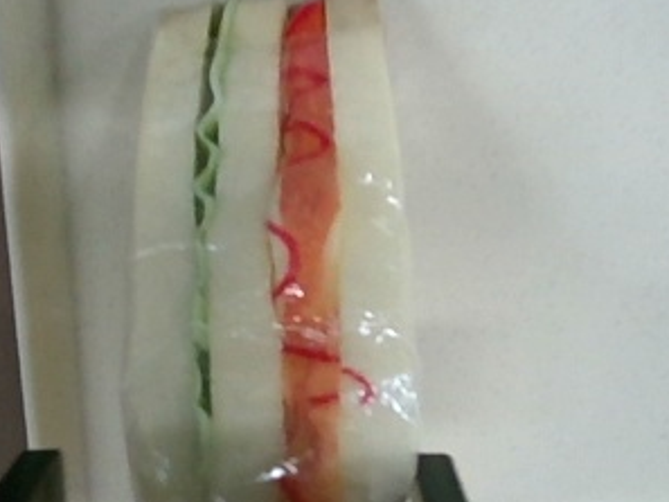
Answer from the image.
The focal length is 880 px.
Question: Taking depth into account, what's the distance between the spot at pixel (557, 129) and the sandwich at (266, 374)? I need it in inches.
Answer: It's about 4.0 inches.

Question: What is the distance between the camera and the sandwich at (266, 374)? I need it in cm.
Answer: It's 14.1 centimeters away.

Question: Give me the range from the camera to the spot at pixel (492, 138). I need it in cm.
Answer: The spot at pixel (492, 138) sits about 20.5 centimeters away.

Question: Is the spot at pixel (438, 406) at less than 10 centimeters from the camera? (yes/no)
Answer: no

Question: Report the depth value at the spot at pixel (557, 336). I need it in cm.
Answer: The camera is 22.5 centimeters from the spot at pixel (557, 336).

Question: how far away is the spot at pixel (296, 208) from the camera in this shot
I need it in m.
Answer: Somewhere near 0.148 meters.

